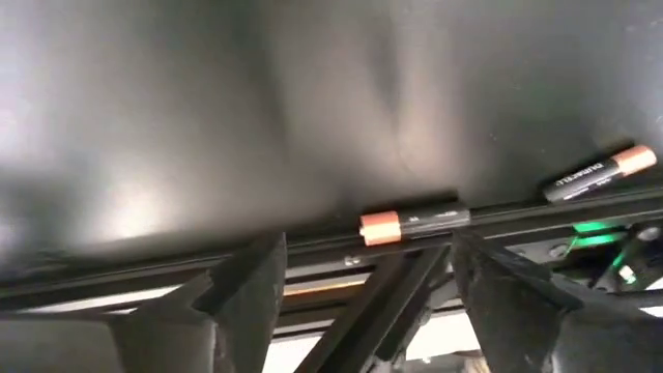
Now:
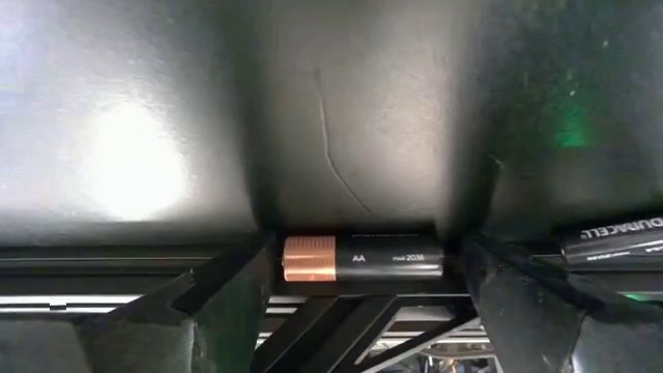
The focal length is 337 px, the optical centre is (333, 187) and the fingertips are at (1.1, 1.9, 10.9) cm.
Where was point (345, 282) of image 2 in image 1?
[407, 240]
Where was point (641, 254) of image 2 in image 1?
[595, 188]
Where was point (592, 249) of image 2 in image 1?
[565, 191]
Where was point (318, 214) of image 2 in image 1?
[383, 193]
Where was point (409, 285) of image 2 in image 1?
[450, 237]
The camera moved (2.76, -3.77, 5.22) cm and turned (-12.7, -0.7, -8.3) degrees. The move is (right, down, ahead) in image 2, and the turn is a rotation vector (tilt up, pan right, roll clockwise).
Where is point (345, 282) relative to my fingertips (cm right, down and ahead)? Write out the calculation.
In image 1: (407, 240)
Lens distortion: small
With the camera's turn undone = (407, 240) rotated by (12.7, 0.7, 8.3) degrees = (407, 175)
Disparity in y = 175 − 282 = -107 px
Pixels from centre = 175 − 187 = -12 px
Depth = (focal length × move down − pixels from centre × move ahead) / disparity = (337 × (-3.77) − (-12) × 5.22) / (-107) = (-1270.49 − (-62.64)) / (-107) = -1207.85 / (-107) = 11.3 cm
Right of the camera = (x − centre x) × depth / focal length = (345 − 333) × 11.3 / 337 = 0.4 cm
Down from the camera = (y − centre y) × depth / focal length = (282 − 187) × 11.3 / 337 = 3.2 cm
Offset = (right, down, depth) − fingertips = (0.4, 3.2, 11.3) − (1.1, 1.9, 10.9) = (-0.7, 1.3, 0.4) cm
If I closed now, would that point be between the fingertips? maybe
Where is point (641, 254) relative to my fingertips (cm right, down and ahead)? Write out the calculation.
In image 1: (595, 188)
Lens distortion: small
With the camera's turn undone = (595, 188) rotated by (12.7, 0.7, 8.3) degrees = (607, 152)
Disparity in y = 152 − 254 = -102 px
Pixels from centre = 152 − 187 = -35 px
Depth = (focal length × move down − pixels from centre × move ahead) / disparity = (337 × (-3.77) − (-35) × 5.22) / (-102) = (-1270.49 − (-182.7)) / (-102) = -1087.79 / (-102) = 10.7 cm
Right of the camera = (x − centre x) × depth / focal length = (641 − 333) × 10.7 / 337 = 9.8 cm
Down from the camera = (y − centre y) × depth / focal length = (254 − 187) × 10.7 / 337 = 2.1 cm
Offset = (right, down, depth) − fingertips = (9.8, 2.1, 10.7) − (1.1, 1.9, 10.9) = (8.7, 0.2, -0.2) cm
If I closed now, would that point be between the fingertips? no
